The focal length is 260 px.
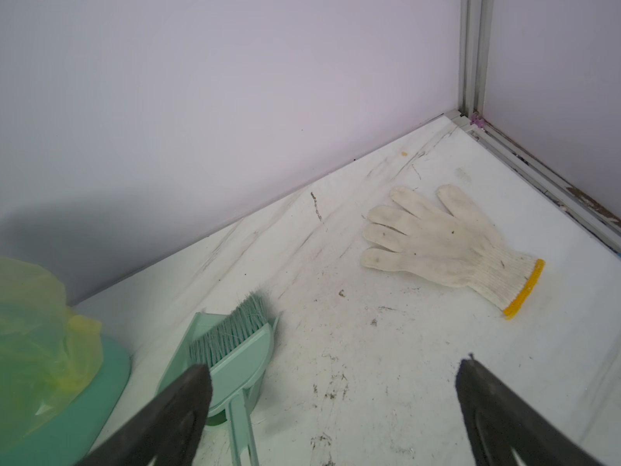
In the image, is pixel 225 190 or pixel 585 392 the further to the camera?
pixel 225 190

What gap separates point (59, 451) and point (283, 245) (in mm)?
349

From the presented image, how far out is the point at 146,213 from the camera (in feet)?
1.635

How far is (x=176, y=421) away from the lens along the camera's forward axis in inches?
3.22

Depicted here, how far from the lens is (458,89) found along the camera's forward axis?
0.454 metres

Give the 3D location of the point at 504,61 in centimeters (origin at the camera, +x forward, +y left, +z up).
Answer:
(36.6, -29.3, 24.2)

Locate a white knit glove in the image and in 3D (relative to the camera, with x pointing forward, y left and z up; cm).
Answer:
(442, 242), at (32.0, -16.8, -1.1)

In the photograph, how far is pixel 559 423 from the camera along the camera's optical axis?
20.5cm

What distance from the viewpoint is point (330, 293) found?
354 millimetres

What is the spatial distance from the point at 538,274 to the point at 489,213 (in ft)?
0.302

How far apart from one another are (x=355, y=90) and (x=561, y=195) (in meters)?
0.322

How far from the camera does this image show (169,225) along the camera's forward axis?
0.524 meters

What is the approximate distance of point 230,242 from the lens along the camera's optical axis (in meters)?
0.489

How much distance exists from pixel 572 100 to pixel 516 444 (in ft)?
1.336

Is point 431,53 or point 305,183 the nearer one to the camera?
point 431,53

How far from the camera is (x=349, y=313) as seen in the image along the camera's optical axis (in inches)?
12.96

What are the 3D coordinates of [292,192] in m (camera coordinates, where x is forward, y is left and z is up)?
(0.523, 0.034, 0.075)

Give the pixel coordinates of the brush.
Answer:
(231,326)

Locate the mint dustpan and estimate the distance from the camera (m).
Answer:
(245, 357), 0.330 m

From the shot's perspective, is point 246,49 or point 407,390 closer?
point 407,390
